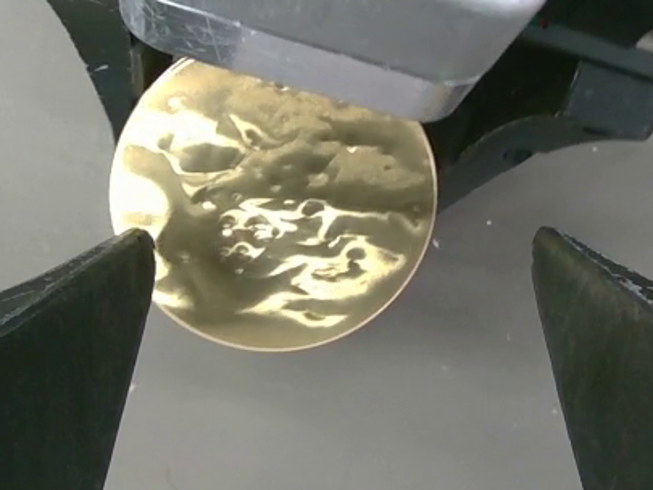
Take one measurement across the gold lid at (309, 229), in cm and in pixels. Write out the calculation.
Real size ≈ 8.0 cm
Endpoints: (112, 175), (420, 260)
Size in the image = √((420 − 112)² + (260 − 175)²) = 320 px
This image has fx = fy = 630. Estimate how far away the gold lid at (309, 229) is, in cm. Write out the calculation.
Distance = focal length × real size ÷ size in the image = 630 × 8.0 ÷ 320 = 15.8 cm
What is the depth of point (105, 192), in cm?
23.3
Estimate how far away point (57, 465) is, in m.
0.102
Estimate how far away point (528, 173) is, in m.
0.228
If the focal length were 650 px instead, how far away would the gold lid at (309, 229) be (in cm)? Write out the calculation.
Distance = focal length × real size ÷ size in the image = 650 × 8.0 ÷ 320 = 16.2 cm
